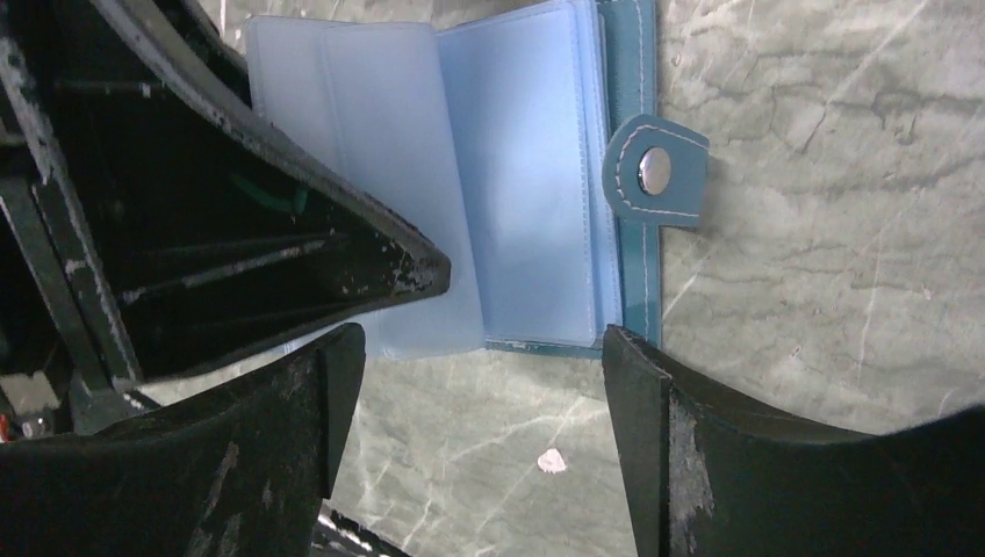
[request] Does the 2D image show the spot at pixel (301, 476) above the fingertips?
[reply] No.
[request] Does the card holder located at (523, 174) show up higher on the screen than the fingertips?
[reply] Yes.
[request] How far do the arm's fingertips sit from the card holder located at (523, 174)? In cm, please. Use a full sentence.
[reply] The card holder located at (523, 174) sits 5.0 centimetres from the gripper's fingertips.
